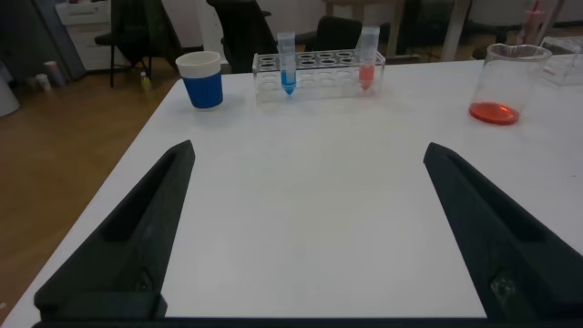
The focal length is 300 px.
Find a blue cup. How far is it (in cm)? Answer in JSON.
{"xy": [205, 94], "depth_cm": 52.4}
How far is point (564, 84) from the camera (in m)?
0.559
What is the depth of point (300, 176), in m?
0.389
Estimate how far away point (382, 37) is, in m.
3.235
